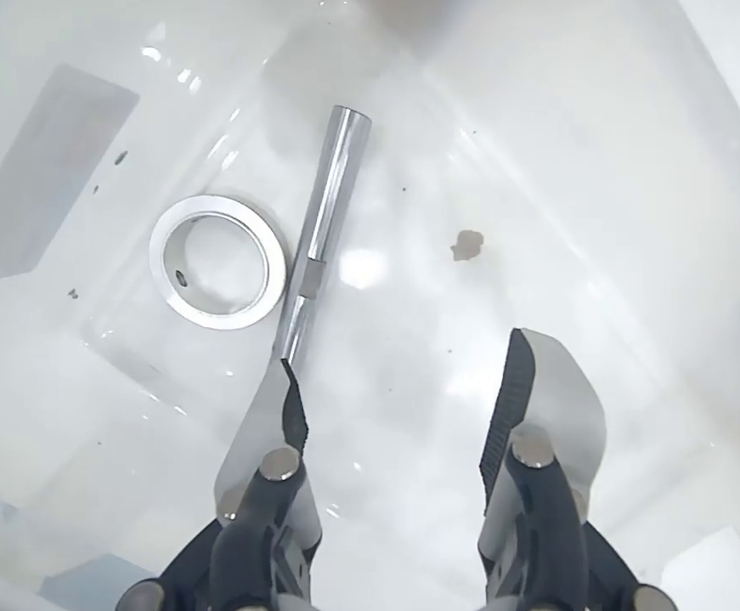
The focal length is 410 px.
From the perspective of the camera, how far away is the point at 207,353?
0.192 meters

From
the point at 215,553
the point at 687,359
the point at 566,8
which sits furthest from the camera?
the point at 687,359

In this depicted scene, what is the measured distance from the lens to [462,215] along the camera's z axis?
0.567 feet

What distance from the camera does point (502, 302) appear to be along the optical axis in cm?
18.4

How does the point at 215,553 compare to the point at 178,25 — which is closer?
the point at 215,553

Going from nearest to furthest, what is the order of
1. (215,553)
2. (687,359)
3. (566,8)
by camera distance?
(215,553) < (566,8) < (687,359)

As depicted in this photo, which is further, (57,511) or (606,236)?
(57,511)

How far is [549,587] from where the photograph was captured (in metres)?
0.057

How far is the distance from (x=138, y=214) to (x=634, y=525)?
30.4 centimetres

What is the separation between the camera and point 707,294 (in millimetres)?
178

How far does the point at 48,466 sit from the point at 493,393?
22.4 centimetres

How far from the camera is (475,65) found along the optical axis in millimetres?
156

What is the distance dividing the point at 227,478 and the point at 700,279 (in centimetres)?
21.4

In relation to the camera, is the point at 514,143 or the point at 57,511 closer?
the point at 514,143

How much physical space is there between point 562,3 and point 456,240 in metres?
0.098

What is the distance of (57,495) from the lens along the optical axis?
21.3 centimetres

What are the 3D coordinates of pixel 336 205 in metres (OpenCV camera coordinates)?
(-0.014, -0.040, 0.172)

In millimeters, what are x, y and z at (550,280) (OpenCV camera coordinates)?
(82, -11, 180)

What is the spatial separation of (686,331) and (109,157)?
0.880 ft

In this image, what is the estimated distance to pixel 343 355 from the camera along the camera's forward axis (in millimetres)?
192

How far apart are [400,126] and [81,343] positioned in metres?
0.168

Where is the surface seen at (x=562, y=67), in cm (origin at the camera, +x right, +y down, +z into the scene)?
(7.4, -9.3, 15.4)

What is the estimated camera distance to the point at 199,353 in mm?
192
